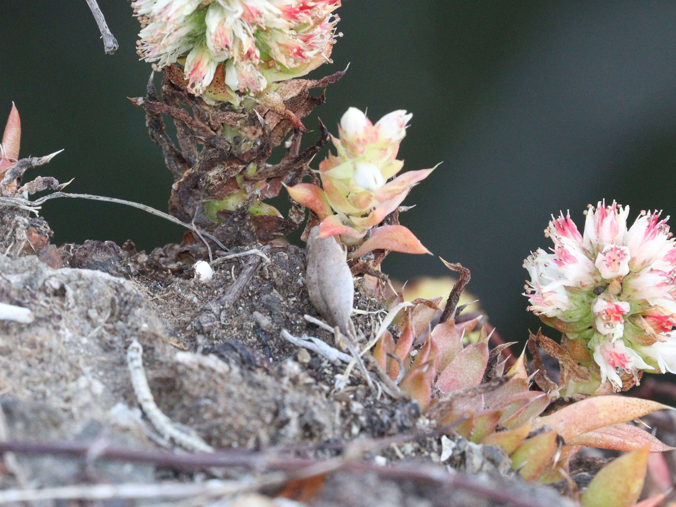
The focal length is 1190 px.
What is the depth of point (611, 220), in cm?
20.0
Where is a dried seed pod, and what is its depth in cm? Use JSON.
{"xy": [329, 280], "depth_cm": 19.1}
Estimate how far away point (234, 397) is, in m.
0.167
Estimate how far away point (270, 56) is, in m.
0.198
